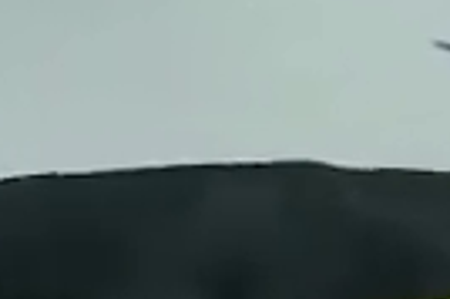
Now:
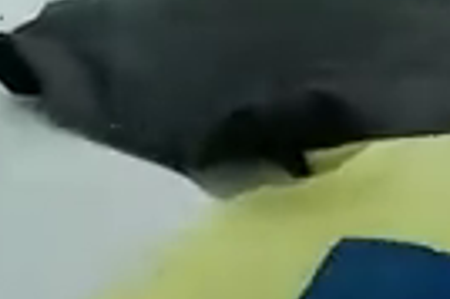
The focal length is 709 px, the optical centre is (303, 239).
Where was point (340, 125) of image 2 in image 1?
out of view
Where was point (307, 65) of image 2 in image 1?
[71, 284]
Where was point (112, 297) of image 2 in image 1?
out of view
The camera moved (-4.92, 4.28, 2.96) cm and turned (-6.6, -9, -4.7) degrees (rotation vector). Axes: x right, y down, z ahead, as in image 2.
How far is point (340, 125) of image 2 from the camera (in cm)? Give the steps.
Match in image 1: out of view, so can't triangulate
Depth by eye: about 20.5 cm
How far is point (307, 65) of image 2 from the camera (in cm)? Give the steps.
Match in image 1: (71, 284)
Lens distortion: too large to triangulate
Depth by eye: about 24.9 cm
